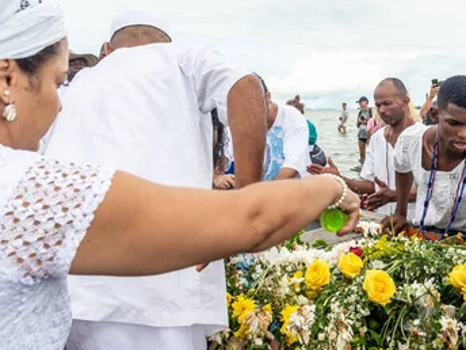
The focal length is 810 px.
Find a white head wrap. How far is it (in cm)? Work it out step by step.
Pixel: (137, 22)
Edges: (113, 21), (168, 25)
Size in the image = √((168 - 113)² + (25 - 21)²) = 55 px
True size ≈ 15.7 cm
Distance = focal length × true size / size in the image = 810 × 15.7 / 55 = 231.2 cm
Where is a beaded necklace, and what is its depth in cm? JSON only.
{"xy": [458, 185], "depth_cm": 277.3}
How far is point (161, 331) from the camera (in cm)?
191.6
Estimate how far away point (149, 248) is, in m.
1.386
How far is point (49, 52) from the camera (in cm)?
149.1
